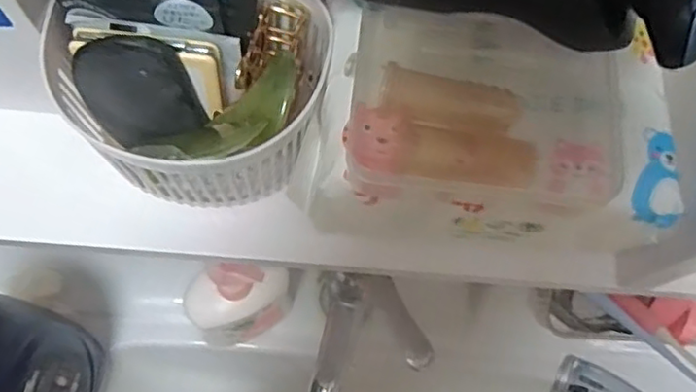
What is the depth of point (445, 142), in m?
0.24
